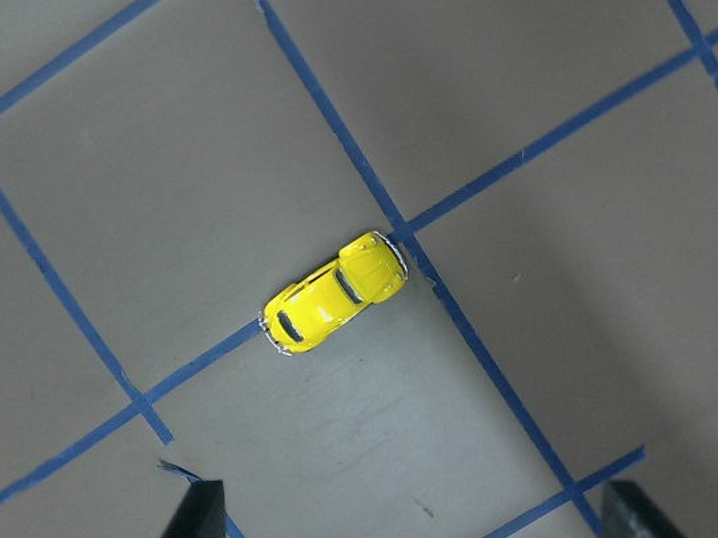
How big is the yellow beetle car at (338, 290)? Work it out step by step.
True span ≈ 11.3 cm
Edges: (268, 336), (398, 251)
Span in pixels = √((398 − 268)² + (336 − 251)²) = 155 px
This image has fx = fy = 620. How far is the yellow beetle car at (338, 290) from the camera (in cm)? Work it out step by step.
Distance = focal length × true span / span in pixels = 620 × 11.3 / 155 = 45.2 cm
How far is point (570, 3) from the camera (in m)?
0.429
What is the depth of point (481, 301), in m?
0.458
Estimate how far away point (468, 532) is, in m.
0.482
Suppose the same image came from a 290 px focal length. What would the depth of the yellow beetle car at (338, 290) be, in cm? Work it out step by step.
Distance = focal length × true span / span in pixels = 290 × 11.3 / 155 = 21.1 cm
